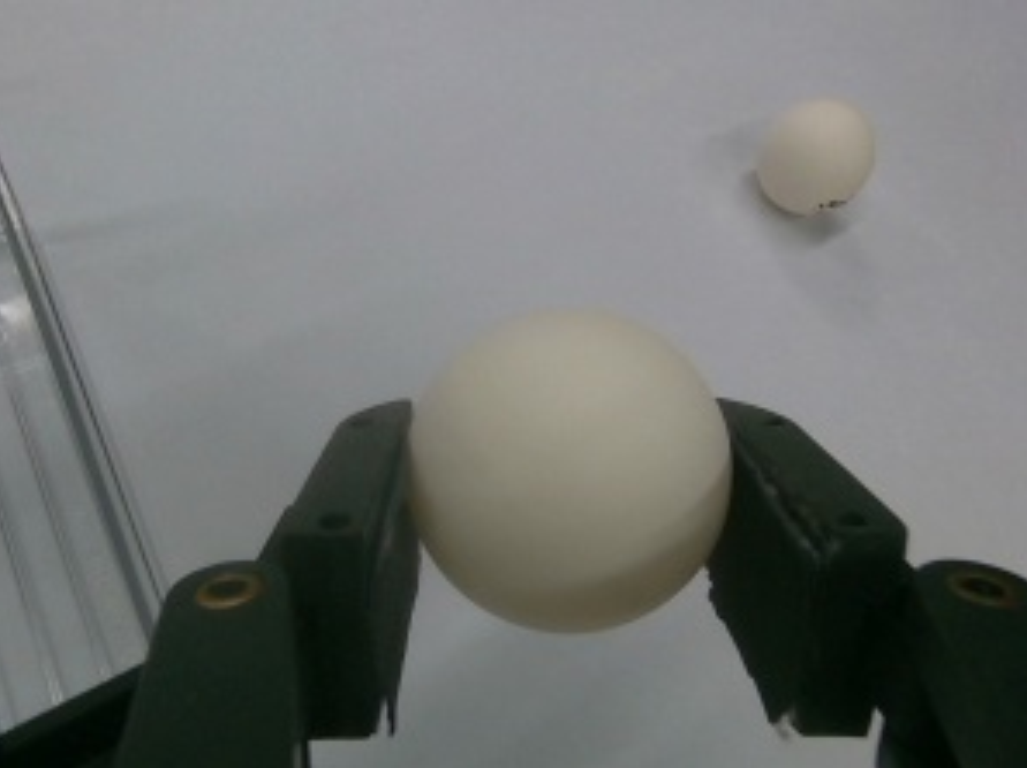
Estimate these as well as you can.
Drag the white ball at (814, 164) horizontally toward the nearest side edge of the frame. Which of its sides is at the back, left or right?
(1) right
(2) left
2
Were the two exactly the same model, which would appear bigger in this gripper's view, the white ball at (814, 164) or the cream ping-pong ball at (572, 444)?
(1) the cream ping-pong ball
(2) the white ball
1
Which way, right or left, should you tell someone standing in front of the camera and facing it to turn so the white ball at (814, 164) is straight ahead?
(1) right
(2) left
2
To bring the camera into contact with one of the white ball at (814, 164) or the cream ping-pong ball at (572, 444), which needs less travel?
(1) the white ball
(2) the cream ping-pong ball
2
